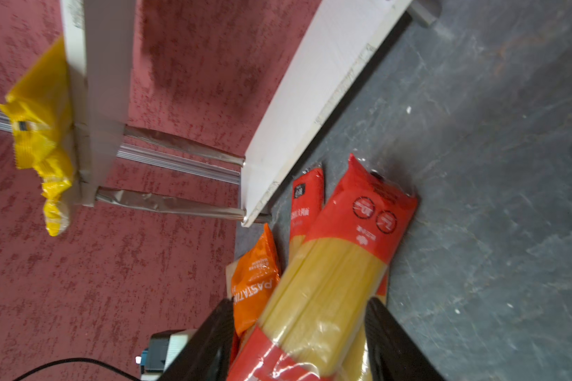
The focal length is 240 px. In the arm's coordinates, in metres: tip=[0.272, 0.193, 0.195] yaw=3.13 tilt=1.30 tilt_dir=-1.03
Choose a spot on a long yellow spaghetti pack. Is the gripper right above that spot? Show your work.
Long yellow spaghetti pack: pixel (310, 322)
Where the gripper would land: (511, 309)
Gap right in the picture: about -0.115 m
Gap up in the picture: about -0.007 m
Picture right, in the arm's axes = (cos(yaw), sin(yaw)) = (cos(3.13), sin(3.13)) = (-1.000, 0.012)
Picture up, in the arm's axes = (-sin(yaw), cos(yaw)) = (-0.012, -1.000)
Move = gap right * picture right + gap up * picture up = -0.115 * (-1.000, 0.012) + (-0.007) * (-0.012, -1.000) = (0.115, 0.006) m
Target = tip + move = (0.272, 0.193) + (0.115, 0.006) = (0.387, 0.199) m
Length of the move = sqrt(0.115^2 + 0.006^2) = 0.115 m
Lined up (within 0.02 m)? 0.115 >= 0.02, so no
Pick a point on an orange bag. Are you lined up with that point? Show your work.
Orange bag: pixel (256, 277)
Where the gripper would land: (511, 309)
Gap right in the picture: about -0.371 m
Gap up in the picture: about 0.057 m
Picture right, in the arm's axes = (cos(yaw), sin(yaw)) = (cos(3.13), sin(3.13)) = (-1.000, 0.012)
Picture up, in the arm's axes = (-sin(yaw), cos(yaw)) = (-0.012, -1.000)
Move = gap right * picture right + gap up * picture up = -0.371 * (-1.000, 0.012) + 0.057 * (-0.012, -1.000) = (0.370, -0.061) m
Target = tip + move = (0.272, 0.193) + (0.370, -0.061) = (0.642, 0.132) m
Length of the move = sqrt(0.370^2 + (-0.061)^2) = 0.375 m
Lined up (within 0.02 m)? 0.375 >= 0.02, so no
